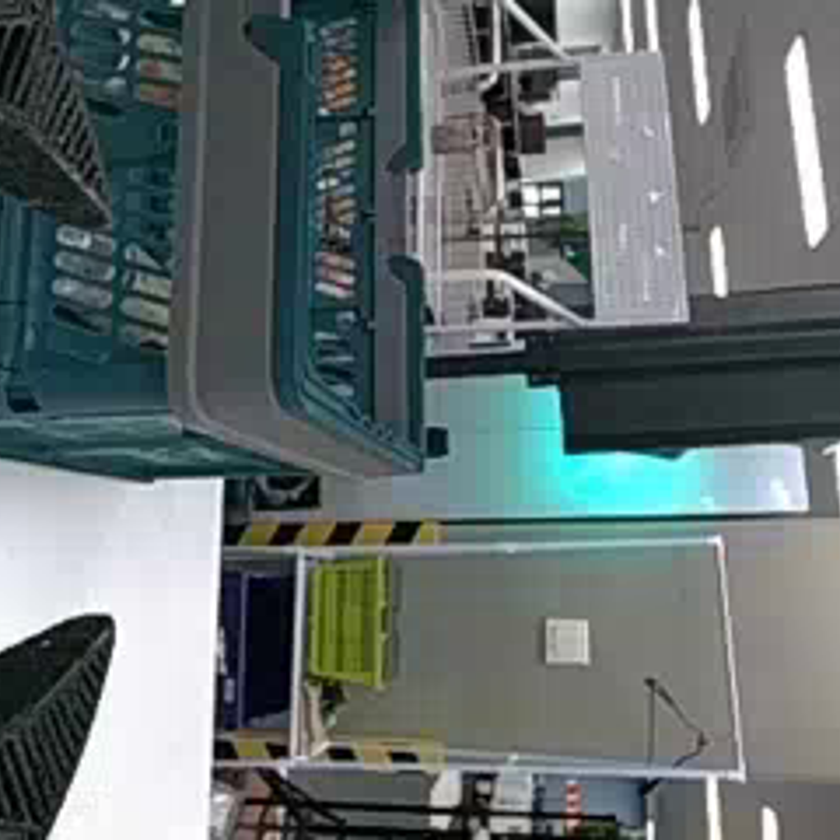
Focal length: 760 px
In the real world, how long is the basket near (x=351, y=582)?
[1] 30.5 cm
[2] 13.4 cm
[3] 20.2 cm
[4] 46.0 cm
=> [1]
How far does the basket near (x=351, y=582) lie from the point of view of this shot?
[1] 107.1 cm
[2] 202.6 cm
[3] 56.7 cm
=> [2]
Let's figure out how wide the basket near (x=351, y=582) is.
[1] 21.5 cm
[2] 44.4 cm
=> [1]
